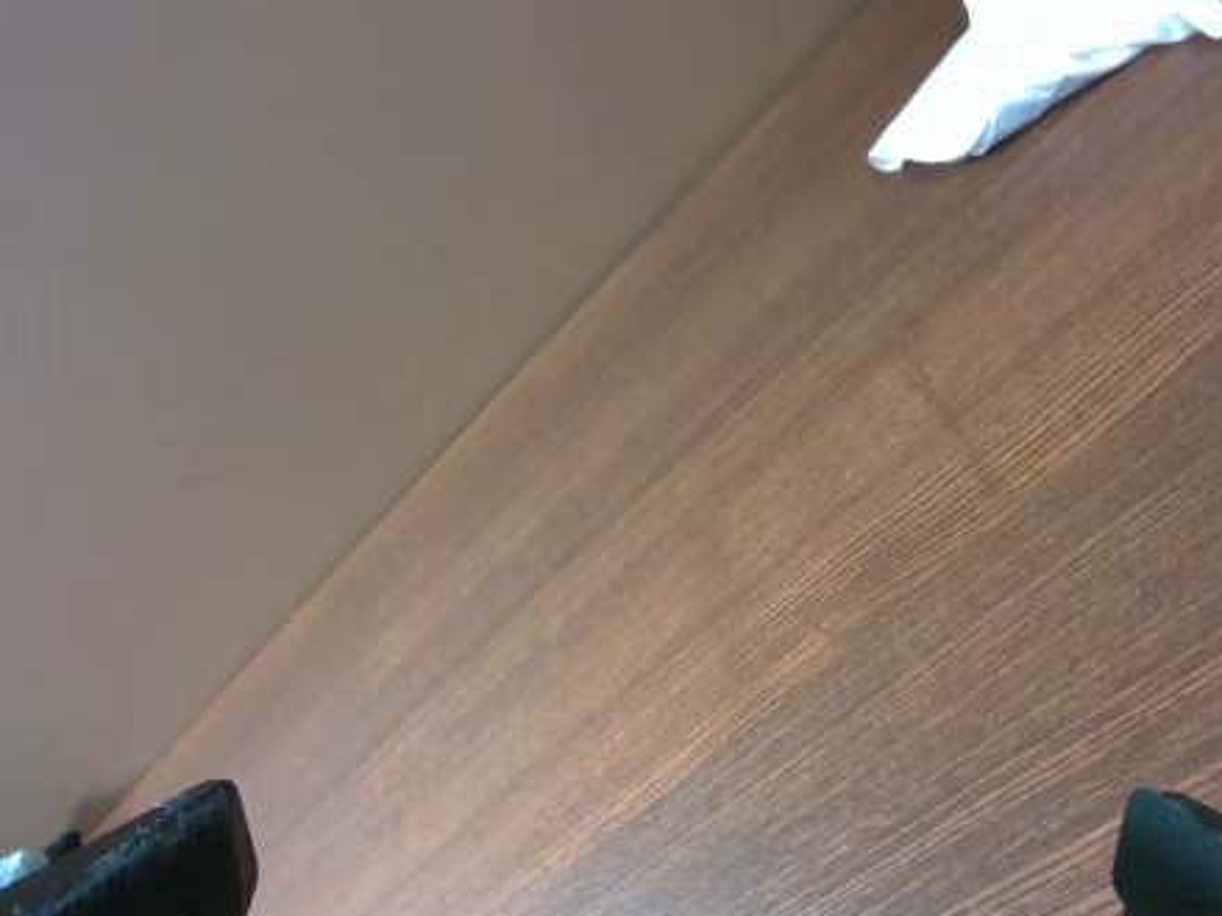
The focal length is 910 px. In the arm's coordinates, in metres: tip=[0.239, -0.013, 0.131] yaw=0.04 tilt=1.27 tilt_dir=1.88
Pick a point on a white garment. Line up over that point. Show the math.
White garment: at (1036, 45)
Where the gripper would land: below the image
Offset right in the image ≈ 0.066 m
Offset up in the image ≈ 0.353 m
Image right, in the arm's axes = (cos(yaw), sin(yaw)) = (cos(0.04), sin(0.04)) = (0.999, 0.040)
Image up, in the arm's axes = (-sin(yaw), cos(yaw)) = (-0.040, 0.999)
Move = offset right × image right + offset up × image up = 0.066 × (0.999, 0.040) + 0.353 × (-0.040, 0.999) = (0.052, 0.355) m
New position = tip + move = (0.239, -0.013) + (0.052, 0.355) = (0.291, 0.342) m
Length of the move = √(0.052² + 0.355²) = 0.359 m
Lined up before moving (within 0.02 m)? 0.359 ≥ 0.02, so no
